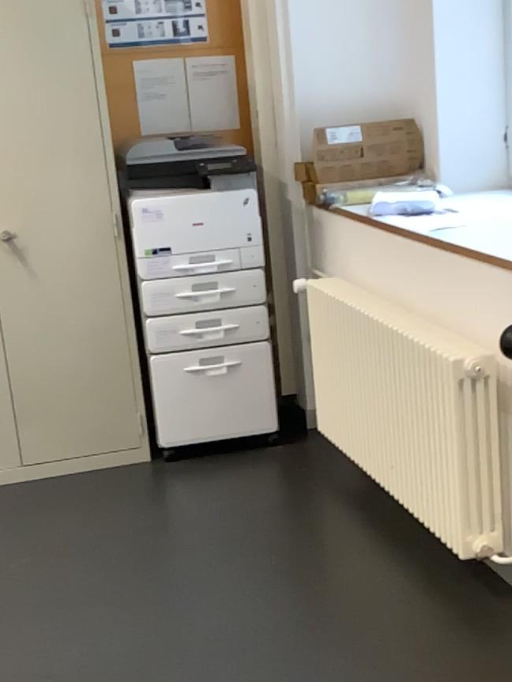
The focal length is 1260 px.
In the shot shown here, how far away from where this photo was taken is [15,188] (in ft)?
15.6

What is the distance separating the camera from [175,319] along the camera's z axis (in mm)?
4927

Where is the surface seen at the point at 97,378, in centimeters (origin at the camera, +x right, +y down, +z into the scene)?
(-62, 15, 500)

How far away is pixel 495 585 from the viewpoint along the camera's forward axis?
360cm

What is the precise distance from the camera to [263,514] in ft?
14.2

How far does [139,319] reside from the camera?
4893mm

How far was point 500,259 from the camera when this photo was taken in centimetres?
375

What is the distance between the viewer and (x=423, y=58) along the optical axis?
4.93 meters

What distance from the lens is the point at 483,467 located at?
11.2 feet

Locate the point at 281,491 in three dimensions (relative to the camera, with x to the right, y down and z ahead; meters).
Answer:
(0.09, 0.54, 4.54)

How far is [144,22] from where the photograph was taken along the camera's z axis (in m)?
4.87
